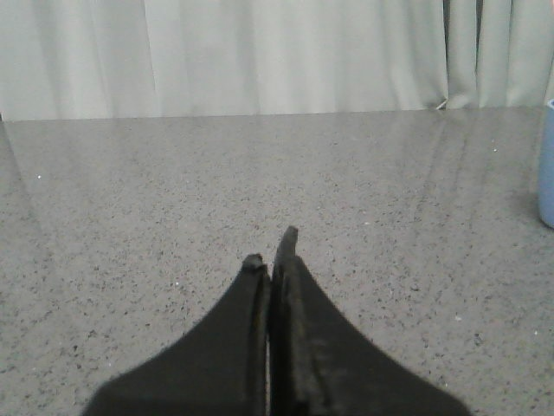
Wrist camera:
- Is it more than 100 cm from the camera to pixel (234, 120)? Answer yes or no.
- No
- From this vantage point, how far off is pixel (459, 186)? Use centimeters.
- 45.9 cm
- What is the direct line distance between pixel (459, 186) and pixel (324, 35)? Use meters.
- 0.389 m
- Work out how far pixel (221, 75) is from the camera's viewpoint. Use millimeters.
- 748 mm
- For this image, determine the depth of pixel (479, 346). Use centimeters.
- 25.0 cm
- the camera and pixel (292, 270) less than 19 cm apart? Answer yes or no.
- Yes
